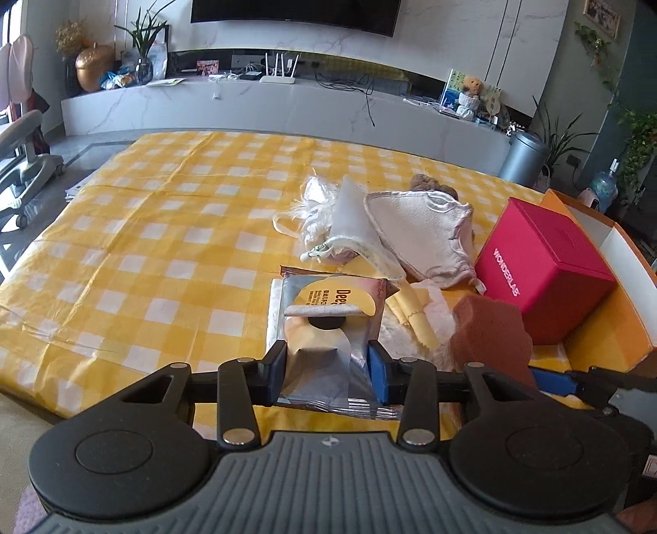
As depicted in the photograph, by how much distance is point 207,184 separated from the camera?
40.5 cm

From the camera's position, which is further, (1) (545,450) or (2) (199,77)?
(2) (199,77)

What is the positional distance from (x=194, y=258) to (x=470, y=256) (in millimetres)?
310

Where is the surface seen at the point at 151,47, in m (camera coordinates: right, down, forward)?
(-1.107, -1.403, 1.251)

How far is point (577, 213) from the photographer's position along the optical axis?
375 millimetres

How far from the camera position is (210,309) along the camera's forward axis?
261 millimetres

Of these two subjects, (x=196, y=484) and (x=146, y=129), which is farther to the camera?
(x=146, y=129)

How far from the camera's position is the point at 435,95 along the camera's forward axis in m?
1.633

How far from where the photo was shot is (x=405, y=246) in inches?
13.48

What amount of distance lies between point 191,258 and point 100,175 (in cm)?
30.4

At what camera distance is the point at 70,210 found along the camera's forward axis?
323 millimetres

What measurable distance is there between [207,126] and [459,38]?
1.605 meters

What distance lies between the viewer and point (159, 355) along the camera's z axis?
8.61 inches

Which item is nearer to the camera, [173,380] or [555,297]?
[173,380]

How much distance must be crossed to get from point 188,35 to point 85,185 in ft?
5.491

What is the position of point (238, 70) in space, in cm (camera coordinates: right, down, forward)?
(-55.5, -122.7, 149.1)

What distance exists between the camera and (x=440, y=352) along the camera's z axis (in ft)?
0.778
